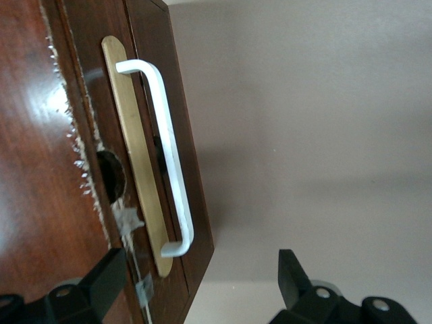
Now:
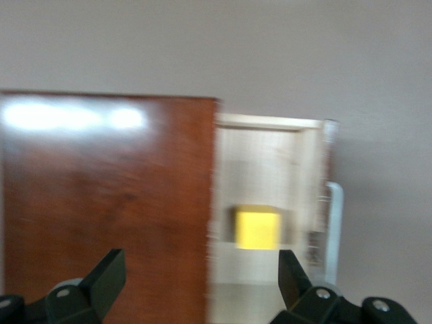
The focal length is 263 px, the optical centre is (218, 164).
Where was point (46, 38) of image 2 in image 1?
out of view
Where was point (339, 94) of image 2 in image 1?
out of view
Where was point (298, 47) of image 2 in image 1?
out of view
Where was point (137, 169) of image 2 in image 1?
out of view
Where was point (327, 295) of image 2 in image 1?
on the gripper
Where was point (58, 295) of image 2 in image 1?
on the gripper
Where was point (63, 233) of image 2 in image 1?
out of view
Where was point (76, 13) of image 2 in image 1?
out of view
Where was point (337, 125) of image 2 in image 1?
out of view
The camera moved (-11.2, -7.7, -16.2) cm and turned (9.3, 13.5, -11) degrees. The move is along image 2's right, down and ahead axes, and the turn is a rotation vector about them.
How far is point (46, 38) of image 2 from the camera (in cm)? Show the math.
Same point in image 1: out of view, so can't triangulate
Depth ≈ 50.5 cm
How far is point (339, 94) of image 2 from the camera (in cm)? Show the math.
Same point in image 1: out of view, so can't triangulate
Depth ≈ 49.8 cm
